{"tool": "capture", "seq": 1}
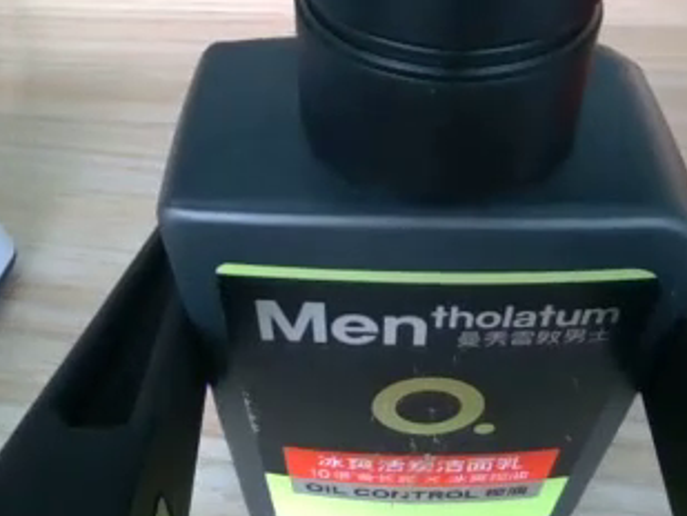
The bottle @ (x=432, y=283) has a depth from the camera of 88 millimetres.
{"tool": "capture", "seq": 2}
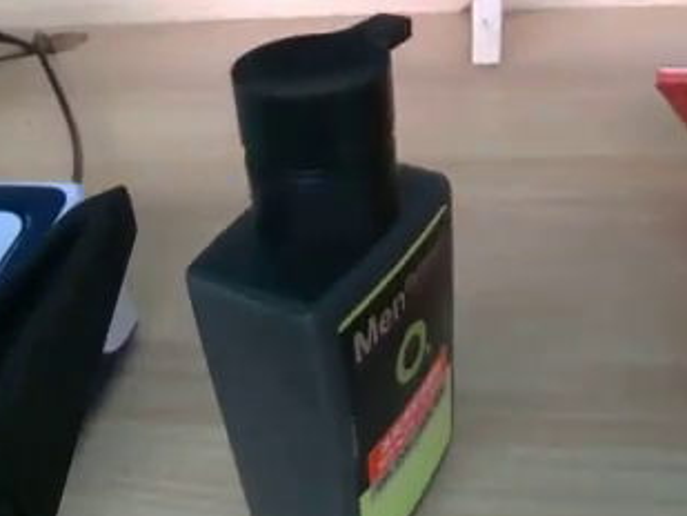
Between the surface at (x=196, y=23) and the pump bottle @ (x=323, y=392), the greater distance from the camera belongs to the surface at (x=196, y=23).
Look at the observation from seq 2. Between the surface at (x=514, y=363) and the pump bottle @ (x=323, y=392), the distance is 133 millimetres.
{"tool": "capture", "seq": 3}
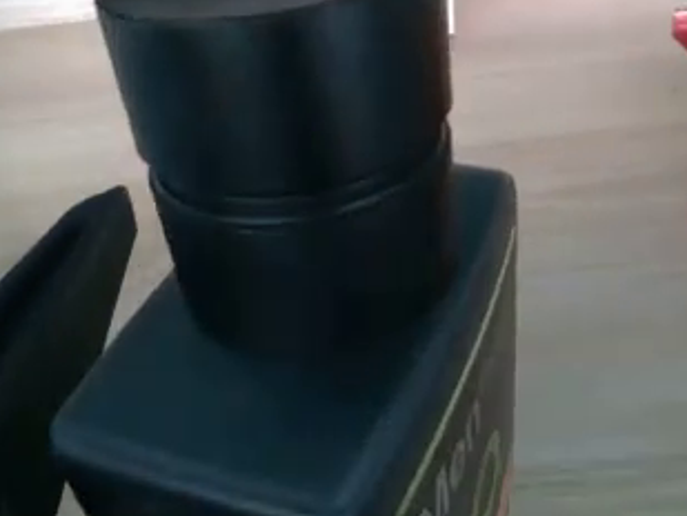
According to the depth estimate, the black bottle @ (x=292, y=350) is 76 millimetres from the camera.
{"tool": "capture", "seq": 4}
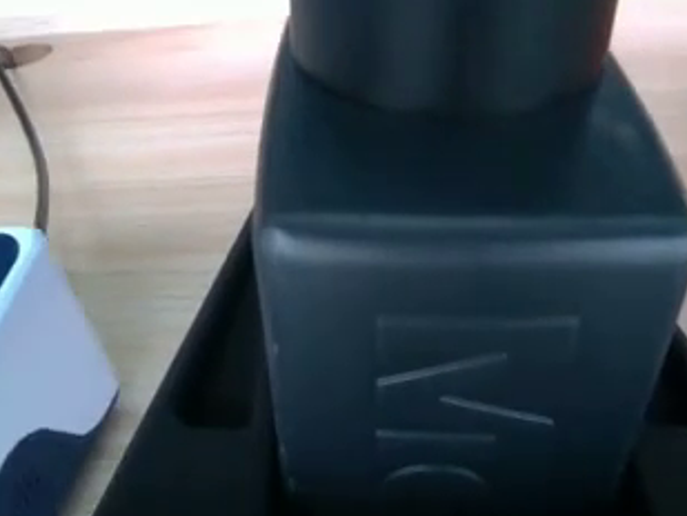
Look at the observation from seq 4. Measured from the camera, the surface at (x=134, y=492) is 73 millimetres away.
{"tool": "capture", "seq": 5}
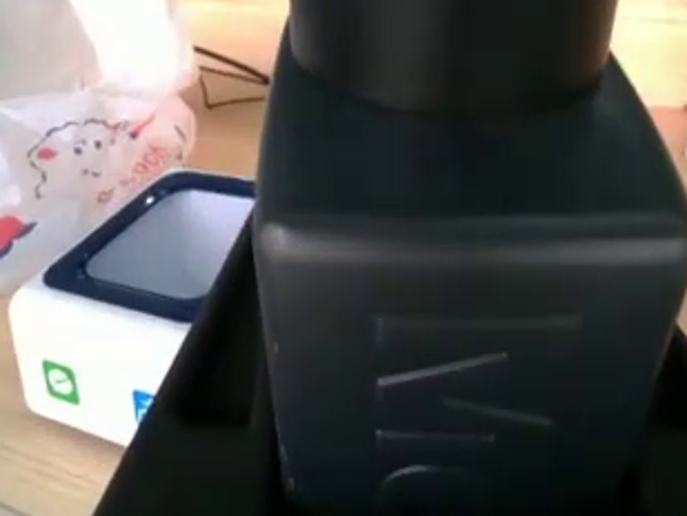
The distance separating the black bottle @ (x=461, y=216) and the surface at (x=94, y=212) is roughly 407 millimetres.
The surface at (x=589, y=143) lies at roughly 63 millimetres from the camera.
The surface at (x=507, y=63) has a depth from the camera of 63 millimetres.
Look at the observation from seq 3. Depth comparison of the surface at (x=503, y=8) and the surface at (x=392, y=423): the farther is the surface at (x=503, y=8).
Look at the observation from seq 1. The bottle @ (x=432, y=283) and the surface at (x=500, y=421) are 33 millimetres apart.
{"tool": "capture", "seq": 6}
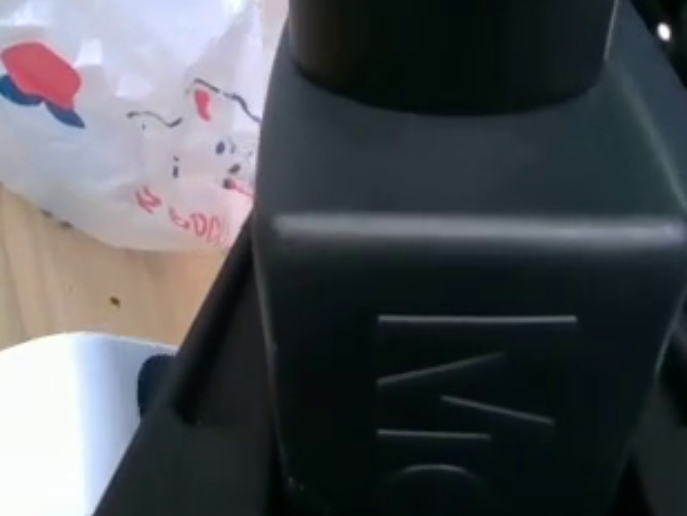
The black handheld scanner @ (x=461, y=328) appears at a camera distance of 60 millimetres.
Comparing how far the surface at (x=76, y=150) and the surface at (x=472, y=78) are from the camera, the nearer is the surface at (x=472, y=78).
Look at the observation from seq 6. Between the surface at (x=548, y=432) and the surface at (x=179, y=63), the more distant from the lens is the surface at (x=179, y=63).
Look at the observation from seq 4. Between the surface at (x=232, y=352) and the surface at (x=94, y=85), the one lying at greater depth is the surface at (x=94, y=85).
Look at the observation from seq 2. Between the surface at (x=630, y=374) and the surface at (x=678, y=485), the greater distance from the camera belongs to the surface at (x=630, y=374).
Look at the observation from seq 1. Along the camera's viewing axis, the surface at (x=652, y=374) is 104 millimetres out.
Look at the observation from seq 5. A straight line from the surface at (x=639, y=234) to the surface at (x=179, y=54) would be 468 millimetres long.
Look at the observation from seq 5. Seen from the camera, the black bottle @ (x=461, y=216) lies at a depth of 57 millimetres.
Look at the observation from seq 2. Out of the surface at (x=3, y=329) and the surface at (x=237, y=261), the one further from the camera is the surface at (x=237, y=261).
